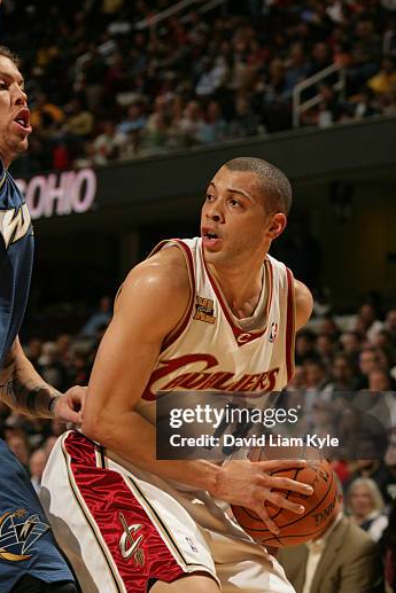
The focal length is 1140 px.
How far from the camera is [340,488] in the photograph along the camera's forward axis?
6.94m

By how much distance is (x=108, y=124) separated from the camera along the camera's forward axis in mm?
16479

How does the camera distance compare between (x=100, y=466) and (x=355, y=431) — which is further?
(x=355, y=431)

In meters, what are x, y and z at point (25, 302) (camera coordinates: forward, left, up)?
(3.42, 0.51, -0.02)

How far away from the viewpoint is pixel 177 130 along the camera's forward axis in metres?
14.8

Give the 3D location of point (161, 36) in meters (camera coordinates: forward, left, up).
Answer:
(18.26, 0.58, 4.15)

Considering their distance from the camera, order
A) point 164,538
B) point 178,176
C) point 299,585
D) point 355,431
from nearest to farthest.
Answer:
1. point 164,538
2. point 355,431
3. point 299,585
4. point 178,176

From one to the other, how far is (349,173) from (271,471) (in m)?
10.8

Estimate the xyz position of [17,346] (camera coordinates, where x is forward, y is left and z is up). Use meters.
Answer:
(3.79, 0.60, -0.17)

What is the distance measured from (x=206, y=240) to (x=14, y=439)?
21.1ft

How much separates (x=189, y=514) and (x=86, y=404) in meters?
0.49

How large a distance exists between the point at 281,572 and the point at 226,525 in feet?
0.80

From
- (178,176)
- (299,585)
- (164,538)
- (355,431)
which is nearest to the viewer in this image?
(164,538)

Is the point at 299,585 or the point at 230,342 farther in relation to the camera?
the point at 299,585

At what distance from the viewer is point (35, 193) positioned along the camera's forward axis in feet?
49.1

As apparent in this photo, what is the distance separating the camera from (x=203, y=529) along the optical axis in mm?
3551

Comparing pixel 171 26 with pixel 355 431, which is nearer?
pixel 355 431

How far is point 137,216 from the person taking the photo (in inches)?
711

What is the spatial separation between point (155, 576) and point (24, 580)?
0.37m

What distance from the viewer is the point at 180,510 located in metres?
3.47

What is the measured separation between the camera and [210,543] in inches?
141

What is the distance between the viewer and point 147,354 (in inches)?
134

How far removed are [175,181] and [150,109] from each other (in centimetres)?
220
